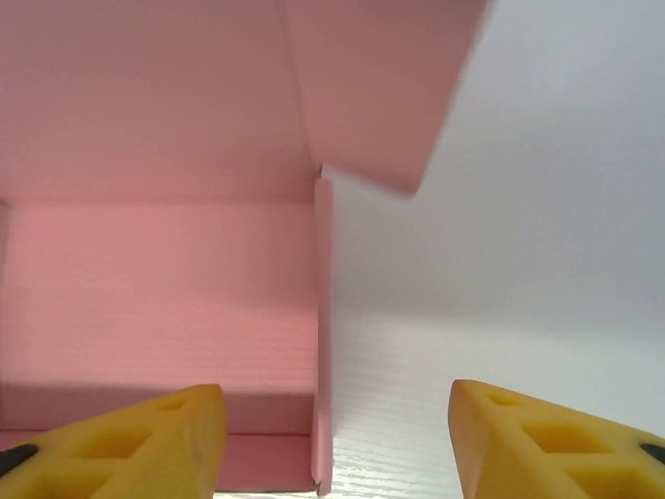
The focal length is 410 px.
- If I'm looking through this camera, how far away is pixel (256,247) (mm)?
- 169 millimetres.
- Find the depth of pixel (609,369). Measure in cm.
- 15.9 centimetres.
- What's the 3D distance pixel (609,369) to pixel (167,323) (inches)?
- 7.1 inches.
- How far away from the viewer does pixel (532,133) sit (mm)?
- 167 millimetres.
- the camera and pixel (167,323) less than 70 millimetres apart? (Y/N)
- N.
